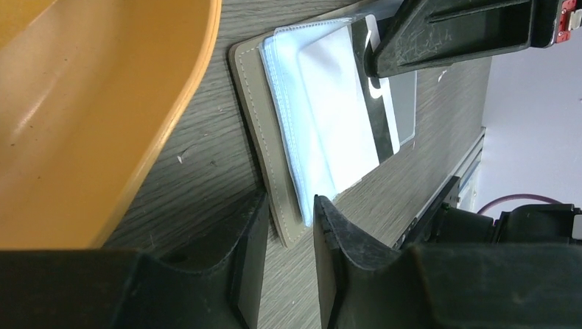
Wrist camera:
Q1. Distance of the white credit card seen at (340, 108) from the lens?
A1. Somewhere near 16.9 centimeters.

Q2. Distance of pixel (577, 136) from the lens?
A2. Somewhere near 52.7 centimeters.

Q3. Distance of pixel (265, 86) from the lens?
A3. Somewhere near 13.4 centimeters.

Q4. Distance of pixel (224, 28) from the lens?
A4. Somewhere near 11.8 centimeters.

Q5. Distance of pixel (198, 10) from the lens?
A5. Somewhere near 6.3 centimeters.

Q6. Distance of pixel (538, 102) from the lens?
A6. Somewhere near 54.2 centimeters.

